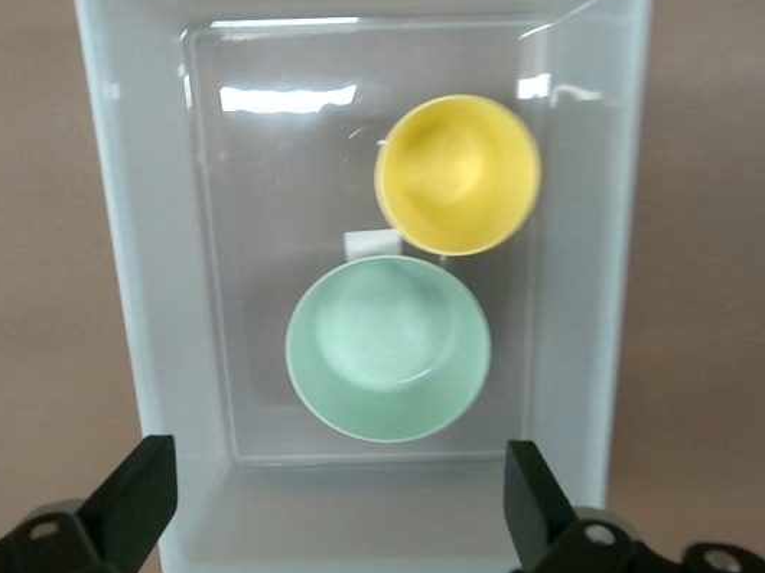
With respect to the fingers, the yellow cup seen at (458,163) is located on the right.
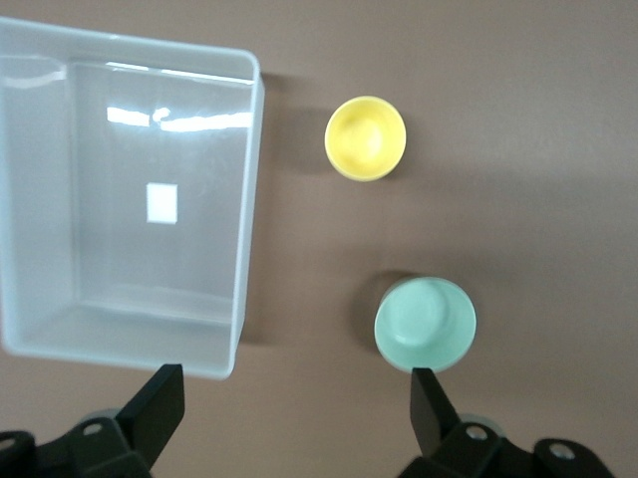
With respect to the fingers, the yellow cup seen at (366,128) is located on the right.
